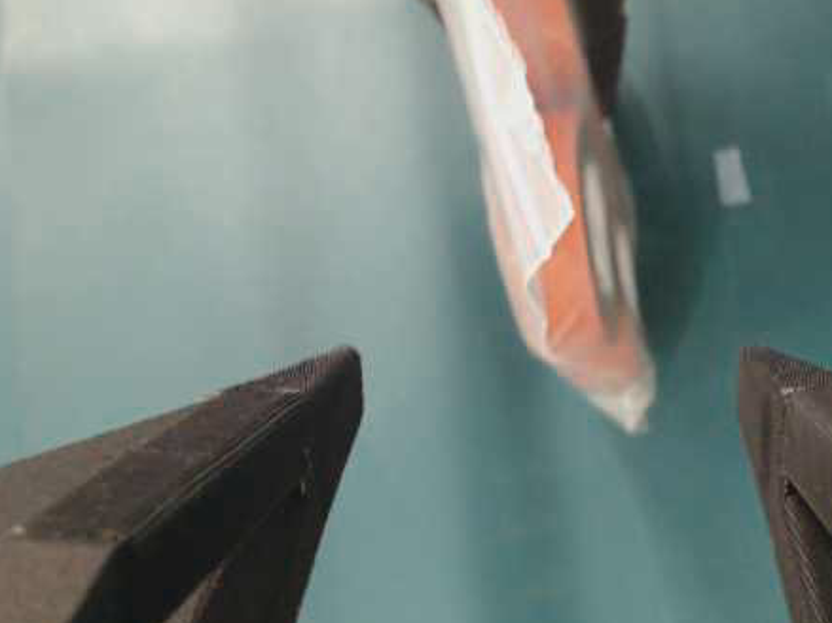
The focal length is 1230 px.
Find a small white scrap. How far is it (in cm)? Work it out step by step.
Location: (728, 160)
Edges: (723, 148), (737, 205)
Apparent span = sqrt((737 - 723)**2 + (205 - 148)**2) = 59 px
Real span ~ 2.0 cm
Depth = focal length * real span / apparent span = 1230 * 2.0 / 59 = 41.7 cm
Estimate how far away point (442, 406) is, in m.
0.395
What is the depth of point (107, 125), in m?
0.437
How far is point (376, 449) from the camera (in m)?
0.395
